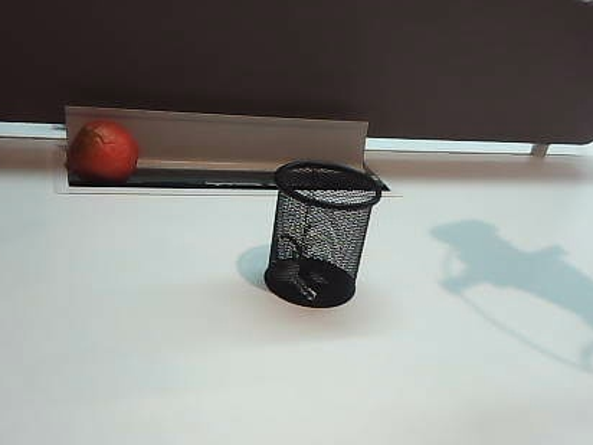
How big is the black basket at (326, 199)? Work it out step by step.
Real size ~ 12.4 cm
Opposite edges: (315, 305), (330, 165)
Apparent size = sqrt((330 - 315)**2 + (305 - 165)**2) = 141 px
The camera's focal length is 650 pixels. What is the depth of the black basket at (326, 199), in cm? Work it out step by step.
Distance from the camera = focal length * real size / apparent size = 650 * 12.4 / 141 = 57.2 cm
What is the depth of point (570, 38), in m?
0.904
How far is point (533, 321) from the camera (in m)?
0.592
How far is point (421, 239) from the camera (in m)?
0.704
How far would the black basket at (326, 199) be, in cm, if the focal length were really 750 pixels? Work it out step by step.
Distance from the camera = focal length * real size / apparent size = 750 * 12.4 / 141 = 66.0 cm
